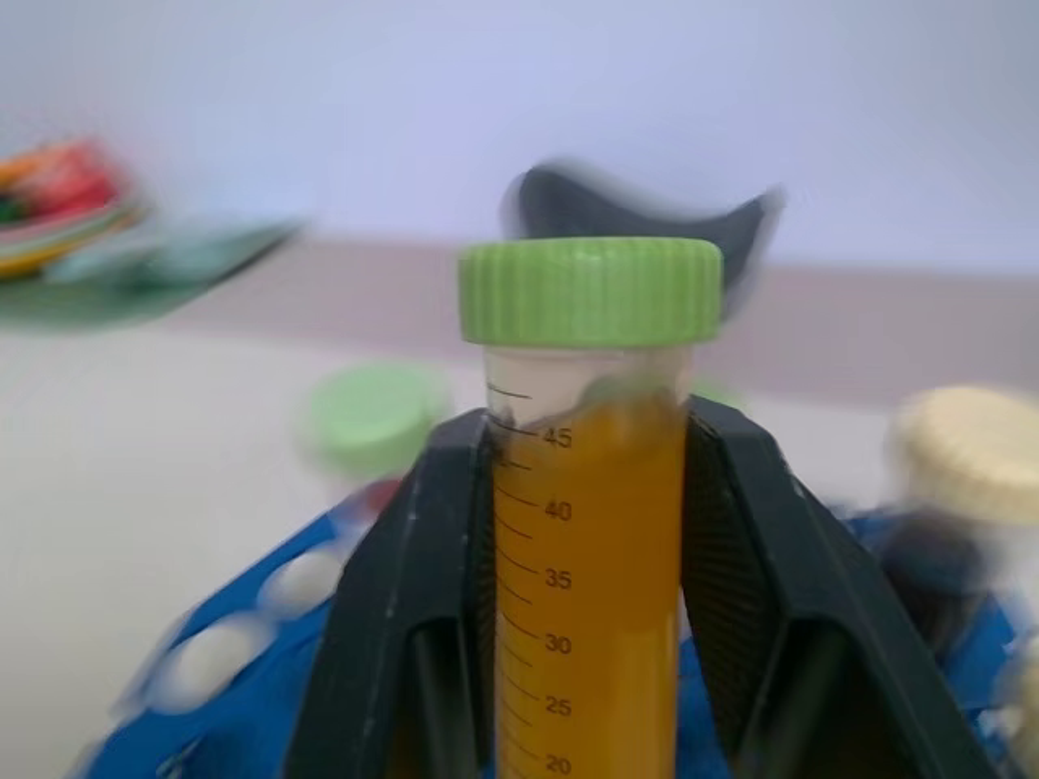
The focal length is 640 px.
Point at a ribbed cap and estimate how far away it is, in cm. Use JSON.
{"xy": [564, 292], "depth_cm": 7.1}
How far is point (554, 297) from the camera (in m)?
0.071
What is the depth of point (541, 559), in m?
0.081
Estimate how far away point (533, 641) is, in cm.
8.4
